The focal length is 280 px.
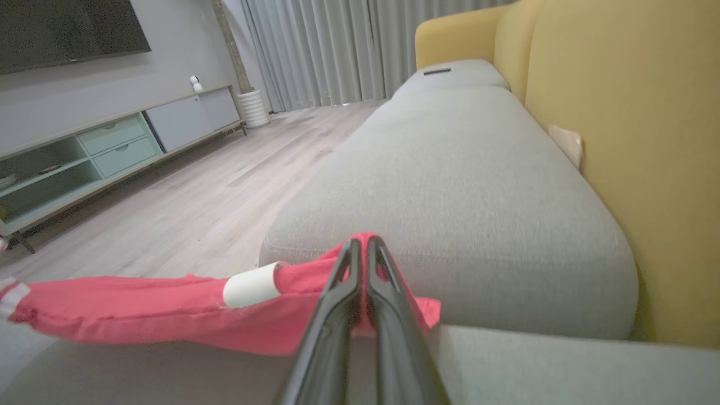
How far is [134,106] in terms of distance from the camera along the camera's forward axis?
2136mm

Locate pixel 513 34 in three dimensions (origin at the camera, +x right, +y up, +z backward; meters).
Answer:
(0.711, 0.882, -1.251)

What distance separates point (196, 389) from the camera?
21.4cm

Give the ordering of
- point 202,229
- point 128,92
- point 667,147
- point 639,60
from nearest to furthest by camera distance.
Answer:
point 667,147, point 639,60, point 202,229, point 128,92

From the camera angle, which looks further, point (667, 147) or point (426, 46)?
point (426, 46)

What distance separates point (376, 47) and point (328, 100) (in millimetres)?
860

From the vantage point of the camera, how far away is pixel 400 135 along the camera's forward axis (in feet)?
2.285

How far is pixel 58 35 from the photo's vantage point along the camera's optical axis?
5.313ft

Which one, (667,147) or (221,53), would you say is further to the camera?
(221,53)

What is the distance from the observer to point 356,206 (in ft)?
1.502

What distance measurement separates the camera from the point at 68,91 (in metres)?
1.735

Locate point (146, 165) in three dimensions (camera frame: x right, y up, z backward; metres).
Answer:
(-1.541, 0.431, -1.959)

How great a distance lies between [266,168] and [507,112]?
1508 mm

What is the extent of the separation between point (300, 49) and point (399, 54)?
1206 millimetres

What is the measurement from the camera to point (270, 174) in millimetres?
1745

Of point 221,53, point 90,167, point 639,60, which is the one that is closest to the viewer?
point 639,60

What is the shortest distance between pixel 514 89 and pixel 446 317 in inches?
49.04

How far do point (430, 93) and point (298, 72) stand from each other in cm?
292.1

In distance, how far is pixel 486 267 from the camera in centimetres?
34.4

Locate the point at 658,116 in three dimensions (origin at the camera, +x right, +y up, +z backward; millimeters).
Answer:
(372, 136, -325)

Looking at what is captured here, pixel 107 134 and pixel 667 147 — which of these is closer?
pixel 667 147

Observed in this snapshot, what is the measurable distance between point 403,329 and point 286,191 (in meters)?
1.490

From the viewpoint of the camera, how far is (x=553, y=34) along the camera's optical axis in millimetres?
754
